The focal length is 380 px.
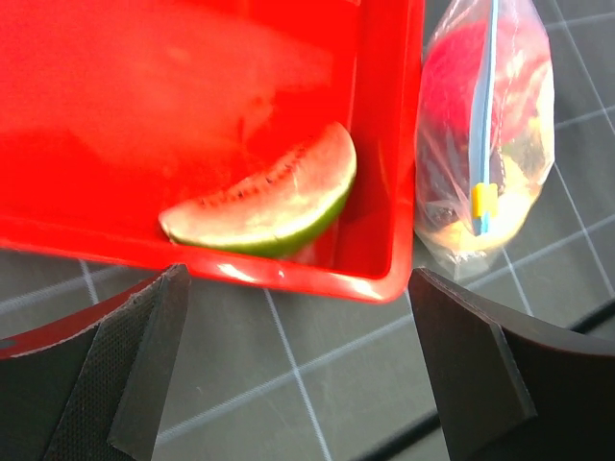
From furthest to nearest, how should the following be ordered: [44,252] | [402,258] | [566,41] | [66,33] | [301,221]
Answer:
[566,41] > [66,33] > [301,221] > [402,258] > [44,252]

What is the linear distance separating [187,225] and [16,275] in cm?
10.6

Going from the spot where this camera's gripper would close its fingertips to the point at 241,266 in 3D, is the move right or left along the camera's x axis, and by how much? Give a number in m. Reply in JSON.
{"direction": "left", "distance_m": 0.030}

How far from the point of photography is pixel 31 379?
6.3cm

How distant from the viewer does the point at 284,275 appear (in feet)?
0.63

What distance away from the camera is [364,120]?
0.29 metres

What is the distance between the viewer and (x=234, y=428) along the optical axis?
0.24m

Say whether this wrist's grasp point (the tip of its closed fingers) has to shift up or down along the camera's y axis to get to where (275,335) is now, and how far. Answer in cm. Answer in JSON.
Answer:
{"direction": "down", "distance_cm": 5.4}

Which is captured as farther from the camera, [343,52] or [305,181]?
[343,52]

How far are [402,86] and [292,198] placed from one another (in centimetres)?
10.0

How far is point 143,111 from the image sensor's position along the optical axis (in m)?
0.26

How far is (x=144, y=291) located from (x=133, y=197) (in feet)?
0.51

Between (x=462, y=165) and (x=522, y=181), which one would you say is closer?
(x=462, y=165)

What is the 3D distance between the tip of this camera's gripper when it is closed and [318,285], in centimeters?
5.0

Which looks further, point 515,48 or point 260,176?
point 260,176

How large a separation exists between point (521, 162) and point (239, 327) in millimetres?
209

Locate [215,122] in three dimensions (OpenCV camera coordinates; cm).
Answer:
(-6.8, -8.1, 27.7)

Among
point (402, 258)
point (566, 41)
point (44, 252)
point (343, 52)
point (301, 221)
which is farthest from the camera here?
point (566, 41)

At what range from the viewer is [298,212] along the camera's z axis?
237 millimetres

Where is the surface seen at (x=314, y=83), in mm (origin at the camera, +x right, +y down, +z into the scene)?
(5, -122, 308)

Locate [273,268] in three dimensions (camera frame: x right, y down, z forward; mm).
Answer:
(-18, 18, 192)

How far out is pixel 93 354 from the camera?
0.08m

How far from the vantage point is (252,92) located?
11.43 inches

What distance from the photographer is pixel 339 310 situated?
11.01 inches

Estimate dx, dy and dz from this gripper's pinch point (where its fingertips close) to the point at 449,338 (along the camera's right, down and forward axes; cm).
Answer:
(4.5, 1.3, -3.8)

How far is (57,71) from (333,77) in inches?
7.96

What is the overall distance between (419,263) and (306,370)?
0.406ft
